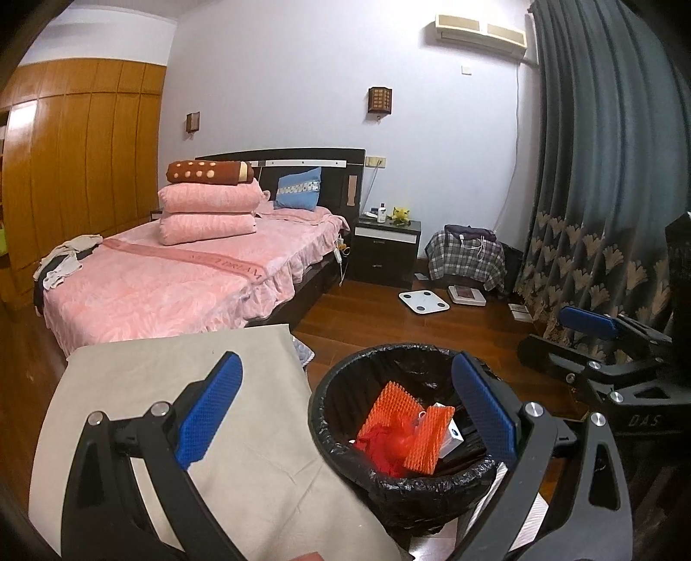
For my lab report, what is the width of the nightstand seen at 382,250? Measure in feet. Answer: 1.6
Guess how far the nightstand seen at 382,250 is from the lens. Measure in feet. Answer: 6.3
